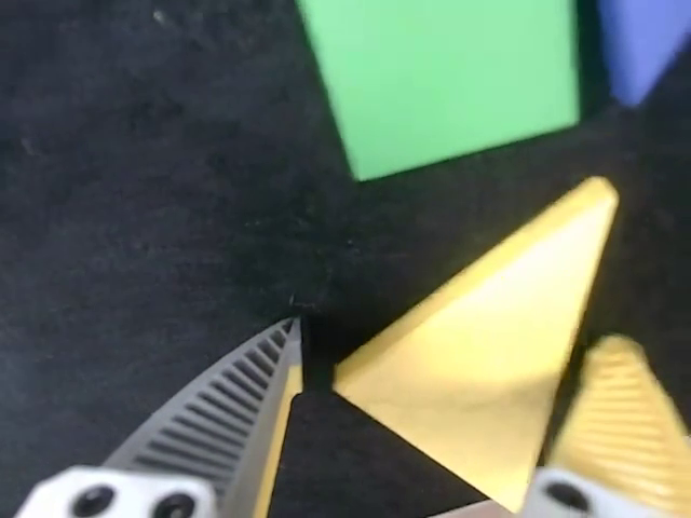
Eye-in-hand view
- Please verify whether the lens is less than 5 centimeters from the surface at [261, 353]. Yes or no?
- No.
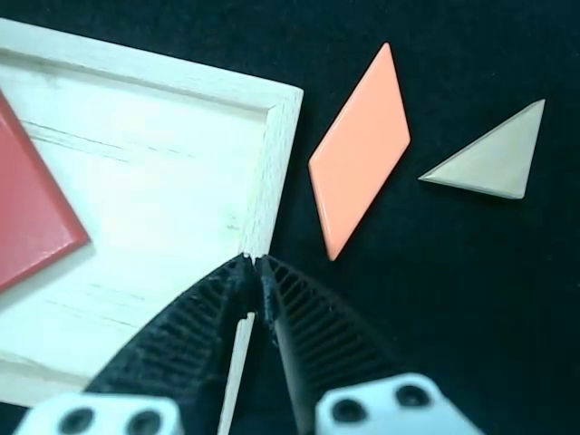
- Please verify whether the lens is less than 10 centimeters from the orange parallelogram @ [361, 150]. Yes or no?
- No.
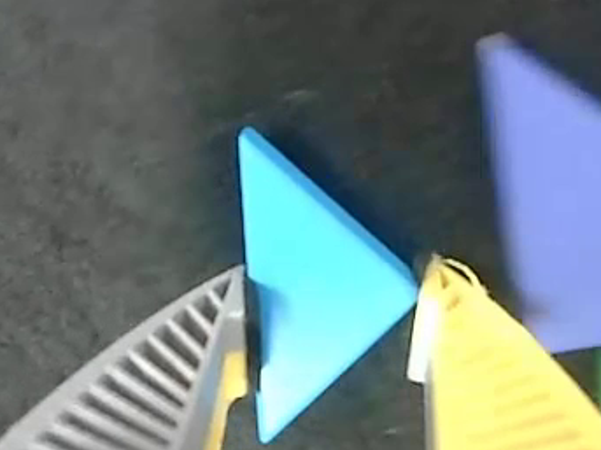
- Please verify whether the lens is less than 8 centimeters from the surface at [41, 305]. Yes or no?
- No.
